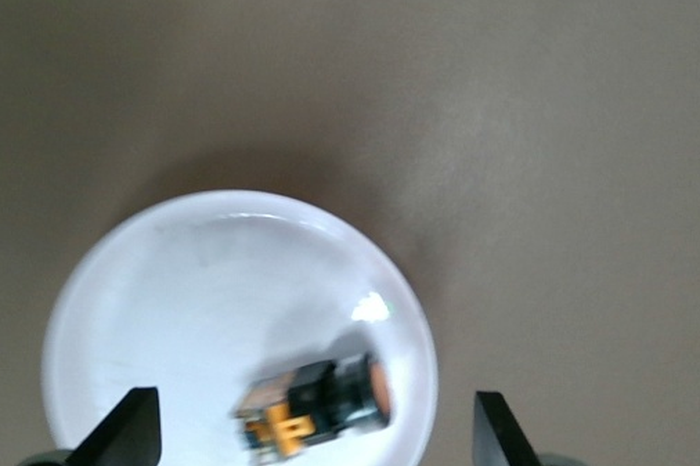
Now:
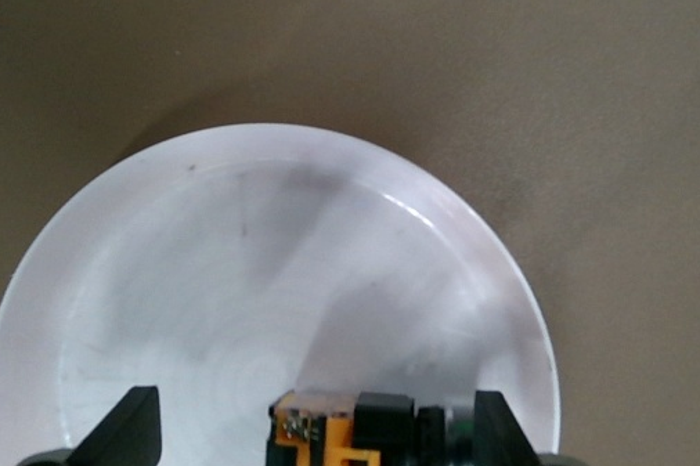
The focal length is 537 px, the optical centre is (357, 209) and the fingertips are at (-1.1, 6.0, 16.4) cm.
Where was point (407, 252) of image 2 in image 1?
[318, 265]
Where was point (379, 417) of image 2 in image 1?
[302, 391]
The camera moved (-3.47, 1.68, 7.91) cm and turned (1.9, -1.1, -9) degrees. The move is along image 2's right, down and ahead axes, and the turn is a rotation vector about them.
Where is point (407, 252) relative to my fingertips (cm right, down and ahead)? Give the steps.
Match in image 1: (318, 265)
Lens distortion: small
Without the rotation = (318, 265) rotated by (-1.9, 1.1, 9) degrees = (318, 277)
Disparity in x = 318 - 407 = -89 px
Pixels from centre = 318 - 357 = -39 px
Depth = (focal length × move right - pixels from centre × move ahead) / disparity = (537 × (-3.47) - (-39) × 7.91) / (-89) = (-1863.39 - (-308.49)) / (-89) = -1554.9 / (-89) = 17.5 cm
Right of the camera = (x - centre x) × depth / focal length = (407 - 357) × 17.5 / 537 = 1.6 cm
Down from the camera = (y - centre y) × depth / focal length = (252 - 209) × 17.5 / 537 = 1.4 cm
Offset = (right, down, depth) - fingertips = (1.6, 1.4, 17.5) - (-1.1, 6.0, 16.4) = (2.7, -4.6, 1.1) cm
Between the fingers? no
